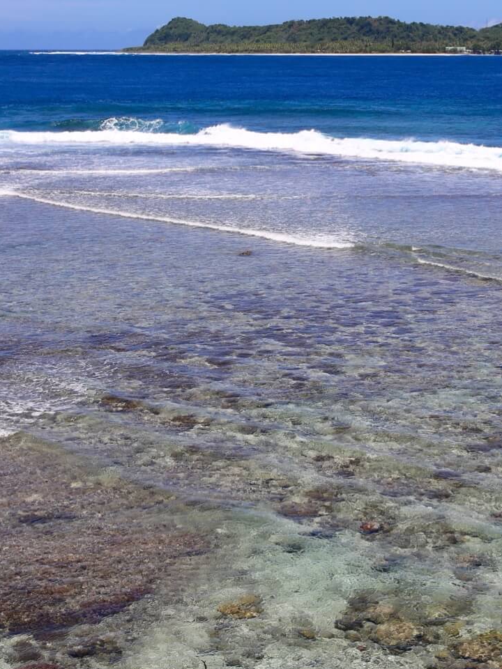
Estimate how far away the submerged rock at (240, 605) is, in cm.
468.0
